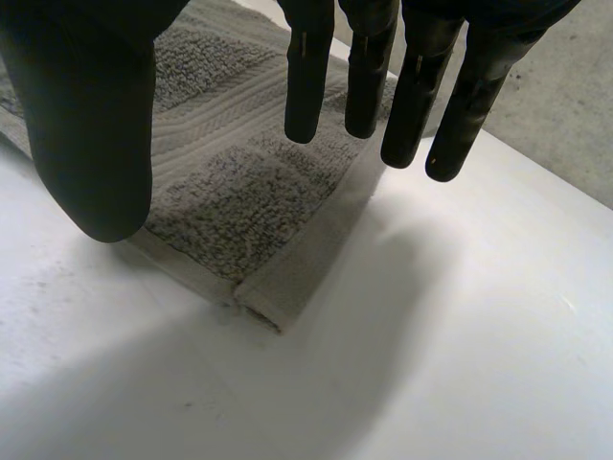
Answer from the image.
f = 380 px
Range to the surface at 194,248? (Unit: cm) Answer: 24.2 cm.
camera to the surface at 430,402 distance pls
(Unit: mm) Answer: 222 mm.
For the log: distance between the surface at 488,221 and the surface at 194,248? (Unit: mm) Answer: 280 mm.
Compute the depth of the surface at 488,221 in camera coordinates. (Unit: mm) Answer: 366 mm.
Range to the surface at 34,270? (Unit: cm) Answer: 20.5 cm.
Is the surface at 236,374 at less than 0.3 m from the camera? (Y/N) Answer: Y.
